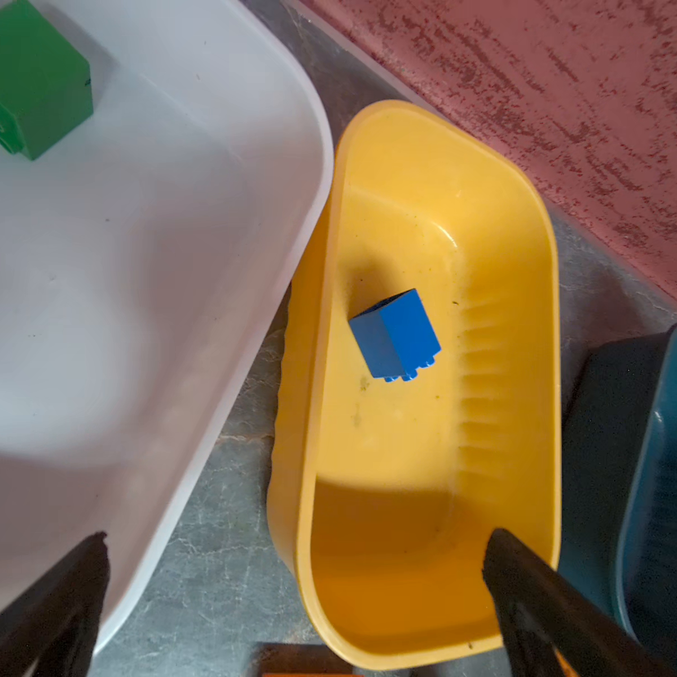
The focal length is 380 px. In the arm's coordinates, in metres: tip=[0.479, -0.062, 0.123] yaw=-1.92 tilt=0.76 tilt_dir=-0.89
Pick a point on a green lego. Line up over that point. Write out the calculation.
Green lego: pixel (17, 74)
Going straight down, the gripper lands at: (197, 478)
Offset right in the image ≈ -0.082 m
Offset up in the image ≈ 0.153 m
Image right, in the arm's axes = (cos(yaw), sin(yaw)) = (cos(-1.92), sin(-1.92)) = (-0.342, -0.940)
Image up, in the arm's axes = (-sin(yaw), cos(yaw)) = (0.940, -0.342)
Move = offset right × image right + offset up × image up = -0.082 × (-0.342, -0.940) + 0.153 × (0.940, -0.342) = (0.172, 0.025) m
New position = tip + move = (0.479, -0.062) + (0.172, 0.025) = (0.651, -0.037) m
Length of the move = √(0.172² + 0.025²) = 0.174 m
Already lined up (within 0.02 m)? 0.174 ≥ 0.02, so no
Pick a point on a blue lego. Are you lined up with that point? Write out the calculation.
Blue lego: pixel (393, 330)
Going straight down, the gripper lands at: (197, 478)
Offset right in the image ≈ 0.098 m
Offset up in the image ≈ 0.072 m
Image right, in the arm's axes = (cos(yaw), sin(yaw)) = (cos(-1.92), sin(-1.92)) = (-0.342, -0.940)
Image up, in the arm's axes = (-sin(yaw), cos(yaw)) = (0.940, -0.342)
Move = offset right × image right + offset up × image up = 0.098 × (-0.342, -0.940) + 0.072 × (0.940, -0.342) = (0.034, -0.117) m
New position = tip + move = (0.479, -0.062) + (0.034, -0.117) = (0.513, -0.179) m
Length of the move = √(0.034² + (-0.117)²) = 0.122 m
Lined up (within 0.02 m)? 0.122 ≥ 0.02, so no
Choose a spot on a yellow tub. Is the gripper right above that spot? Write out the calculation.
Yellow tub: pixel (404, 466)
Going straight down, the gripper lands at: (197, 478)
Offset right in the image ≈ 0.131 m
Offset up in the image ≈ -0.004 m
Image right, in the arm's axes = (cos(yaw), sin(yaw)) = (cos(-1.92), sin(-1.92)) = (-0.342, -0.940)
Image up, in the arm's axes = (-sin(yaw), cos(yaw)) = (0.940, -0.342)
Move = offset right × image right + offset up × image up = 0.131 × (-0.342, -0.940) + (-0.004) × (0.940, -0.342) = (-0.049, -0.122) m
New position = tip + move = (0.479, -0.062) + (-0.049, -0.122) = (0.430, -0.184) m
Length of the move = √((-0.049)² + (-0.122)²) = 0.131 m
Lined up (within 0.02 m)? 0.131 ≥ 0.02, so no
